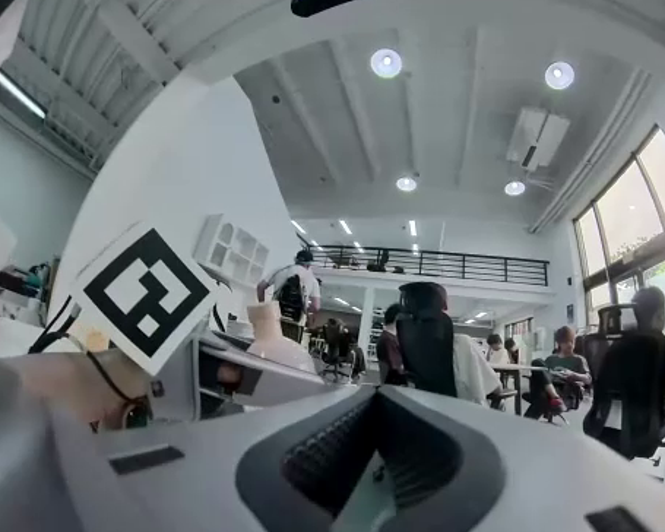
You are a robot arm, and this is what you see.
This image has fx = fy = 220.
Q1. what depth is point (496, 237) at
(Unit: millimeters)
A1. Around 5477 mm.

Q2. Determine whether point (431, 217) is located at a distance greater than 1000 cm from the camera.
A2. No.

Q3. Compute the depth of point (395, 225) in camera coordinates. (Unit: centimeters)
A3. Around 677.1 cm.

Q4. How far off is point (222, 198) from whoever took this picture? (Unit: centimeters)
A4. Around 269.5 cm.

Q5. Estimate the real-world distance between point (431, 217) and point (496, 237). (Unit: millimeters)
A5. Around 2117 mm.

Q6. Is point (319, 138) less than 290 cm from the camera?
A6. No.

